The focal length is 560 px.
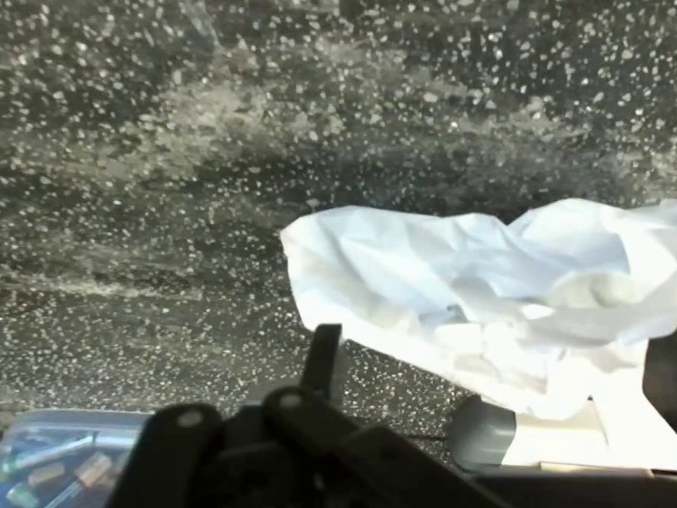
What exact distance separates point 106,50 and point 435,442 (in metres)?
0.248

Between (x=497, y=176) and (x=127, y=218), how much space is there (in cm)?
13.4

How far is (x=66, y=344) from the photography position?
27.3cm

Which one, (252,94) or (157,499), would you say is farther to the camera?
(252,94)

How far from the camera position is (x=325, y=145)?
0.186 m

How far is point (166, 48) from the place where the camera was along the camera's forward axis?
0.168 meters

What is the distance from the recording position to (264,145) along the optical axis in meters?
0.188

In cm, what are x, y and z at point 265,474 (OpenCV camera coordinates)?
(-1.4, 4.4, 11.4)

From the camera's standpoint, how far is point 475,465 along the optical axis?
0.290 meters

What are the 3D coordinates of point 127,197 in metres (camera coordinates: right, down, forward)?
(-0.074, -0.020, 0.208)

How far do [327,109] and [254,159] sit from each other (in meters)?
0.032

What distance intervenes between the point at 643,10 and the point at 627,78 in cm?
2.0

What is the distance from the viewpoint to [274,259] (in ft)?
0.737

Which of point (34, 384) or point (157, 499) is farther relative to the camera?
point (34, 384)

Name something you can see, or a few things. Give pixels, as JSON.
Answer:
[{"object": "paper wad", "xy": [487, 254]}]

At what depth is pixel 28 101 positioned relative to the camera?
18.5 cm

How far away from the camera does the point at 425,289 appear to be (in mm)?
175

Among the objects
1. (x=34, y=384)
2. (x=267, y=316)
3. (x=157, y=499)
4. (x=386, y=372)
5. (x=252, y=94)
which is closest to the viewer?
(x=157, y=499)
